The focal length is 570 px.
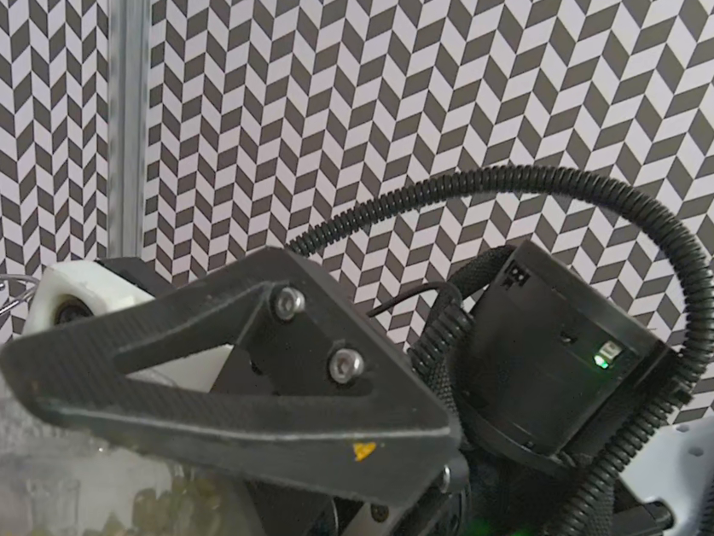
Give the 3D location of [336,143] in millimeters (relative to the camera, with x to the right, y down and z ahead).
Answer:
(-24, -119, 658)

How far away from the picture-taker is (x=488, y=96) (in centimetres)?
61.8

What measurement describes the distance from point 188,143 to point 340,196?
189mm

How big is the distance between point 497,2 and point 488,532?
50.5 cm

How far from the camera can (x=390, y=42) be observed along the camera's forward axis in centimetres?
62.1

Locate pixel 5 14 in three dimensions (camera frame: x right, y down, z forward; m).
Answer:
(-0.289, -0.190, 0.483)

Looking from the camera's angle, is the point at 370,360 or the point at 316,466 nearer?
the point at 316,466

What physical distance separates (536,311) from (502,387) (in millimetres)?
25

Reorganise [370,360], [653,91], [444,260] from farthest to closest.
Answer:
[444,260]
[653,91]
[370,360]

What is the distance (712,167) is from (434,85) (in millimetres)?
266

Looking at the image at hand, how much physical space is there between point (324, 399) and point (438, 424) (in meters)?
0.023

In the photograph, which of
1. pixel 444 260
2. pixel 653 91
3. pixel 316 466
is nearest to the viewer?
pixel 316 466

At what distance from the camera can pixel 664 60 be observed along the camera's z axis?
23.00 inches

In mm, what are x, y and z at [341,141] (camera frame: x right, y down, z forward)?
(-19, -121, 656)

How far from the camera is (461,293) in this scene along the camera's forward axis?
20.1 centimetres

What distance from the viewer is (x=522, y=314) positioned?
18.8cm

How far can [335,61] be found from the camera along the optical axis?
2.086 feet

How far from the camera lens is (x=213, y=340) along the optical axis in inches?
4.70

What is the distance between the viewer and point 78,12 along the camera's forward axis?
573 mm

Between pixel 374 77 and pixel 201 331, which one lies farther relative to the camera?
pixel 374 77

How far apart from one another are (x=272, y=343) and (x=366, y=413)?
31 millimetres

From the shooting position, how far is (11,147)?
1.680 ft

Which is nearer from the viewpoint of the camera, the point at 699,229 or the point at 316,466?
the point at 316,466
